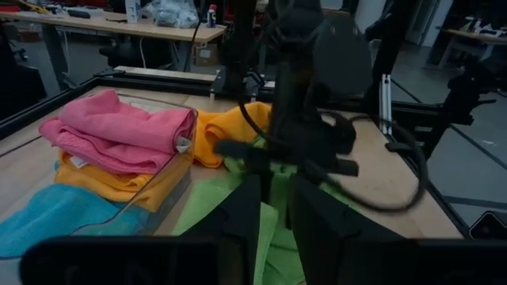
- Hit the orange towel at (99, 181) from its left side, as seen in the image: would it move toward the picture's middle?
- Yes.
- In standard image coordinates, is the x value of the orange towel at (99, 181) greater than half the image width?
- No.
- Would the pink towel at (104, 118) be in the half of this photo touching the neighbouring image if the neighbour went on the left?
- Yes.
